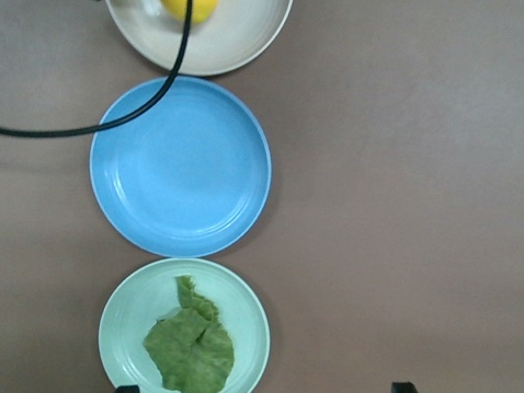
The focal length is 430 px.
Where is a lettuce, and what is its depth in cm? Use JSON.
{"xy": [191, 348], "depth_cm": 49.6}
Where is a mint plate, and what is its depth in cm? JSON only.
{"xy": [247, 353], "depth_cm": 50.9}
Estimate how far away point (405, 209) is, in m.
0.494
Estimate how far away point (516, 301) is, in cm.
51.4
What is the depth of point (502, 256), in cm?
50.5
